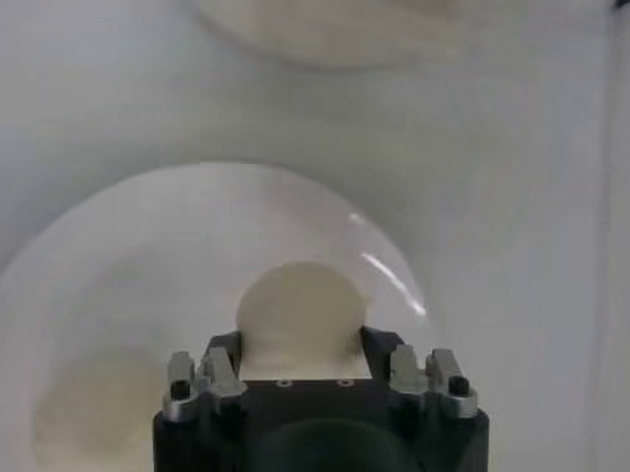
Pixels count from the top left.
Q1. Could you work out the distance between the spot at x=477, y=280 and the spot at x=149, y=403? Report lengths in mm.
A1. ~268 millimetres

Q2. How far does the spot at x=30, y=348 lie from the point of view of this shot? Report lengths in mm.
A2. ~232 millimetres

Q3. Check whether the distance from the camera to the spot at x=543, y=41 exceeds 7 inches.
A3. yes

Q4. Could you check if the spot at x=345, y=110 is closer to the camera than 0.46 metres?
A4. yes

